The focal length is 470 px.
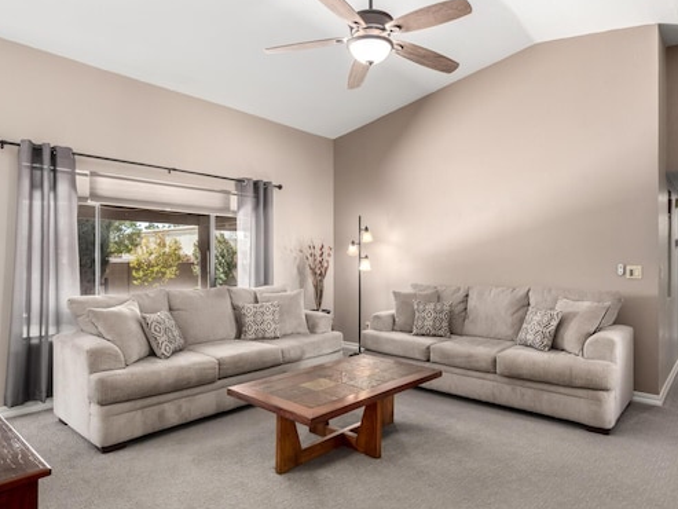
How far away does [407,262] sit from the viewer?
5.78 metres

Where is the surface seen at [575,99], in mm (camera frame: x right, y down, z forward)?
(2267, -1482, 4366)

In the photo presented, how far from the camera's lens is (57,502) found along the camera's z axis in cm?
248

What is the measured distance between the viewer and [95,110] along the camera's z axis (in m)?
4.25

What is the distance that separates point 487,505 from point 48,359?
3.50m

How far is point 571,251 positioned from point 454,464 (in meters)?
2.57

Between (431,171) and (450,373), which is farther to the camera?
(431,171)

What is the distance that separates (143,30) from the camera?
3.82 meters

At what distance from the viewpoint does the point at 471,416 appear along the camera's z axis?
370 cm

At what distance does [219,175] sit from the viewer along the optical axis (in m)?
5.20

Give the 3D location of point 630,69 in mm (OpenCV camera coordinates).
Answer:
(2588, -1641, 4024)

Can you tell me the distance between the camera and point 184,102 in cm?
487

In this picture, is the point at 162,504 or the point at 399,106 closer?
the point at 162,504

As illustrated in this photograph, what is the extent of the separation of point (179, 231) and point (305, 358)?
1.90 meters

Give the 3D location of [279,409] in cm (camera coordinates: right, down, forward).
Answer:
(-33, 88, 266)

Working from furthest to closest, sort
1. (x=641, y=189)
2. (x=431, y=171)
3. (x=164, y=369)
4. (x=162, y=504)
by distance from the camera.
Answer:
1. (x=431, y=171)
2. (x=641, y=189)
3. (x=164, y=369)
4. (x=162, y=504)

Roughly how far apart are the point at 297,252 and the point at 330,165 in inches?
54.1

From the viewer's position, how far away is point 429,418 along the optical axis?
11.9 ft

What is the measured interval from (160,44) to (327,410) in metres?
3.35

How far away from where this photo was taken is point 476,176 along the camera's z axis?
5112 mm

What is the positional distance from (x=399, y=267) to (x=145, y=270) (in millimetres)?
2931

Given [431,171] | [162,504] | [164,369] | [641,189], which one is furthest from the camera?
[431,171]
